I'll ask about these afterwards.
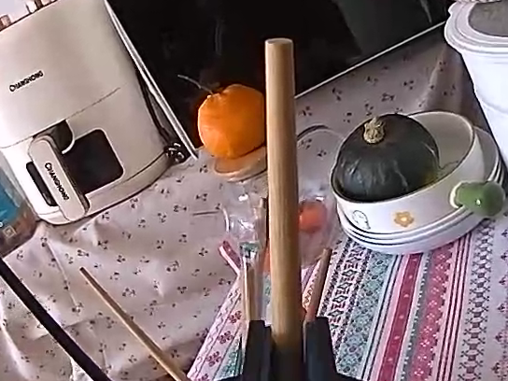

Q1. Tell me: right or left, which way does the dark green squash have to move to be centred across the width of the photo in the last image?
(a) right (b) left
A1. b

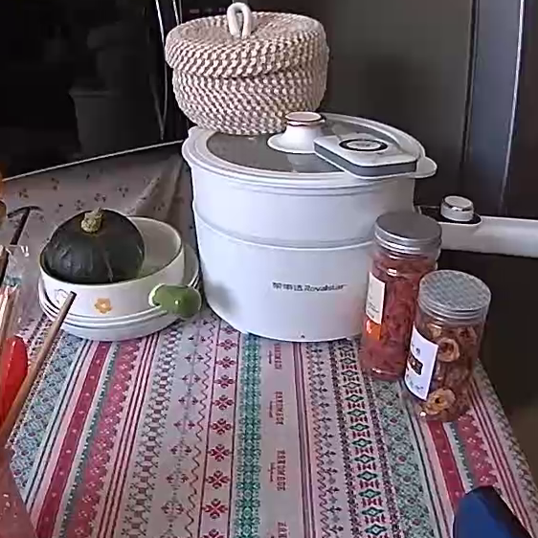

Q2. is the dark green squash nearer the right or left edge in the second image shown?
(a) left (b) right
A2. a

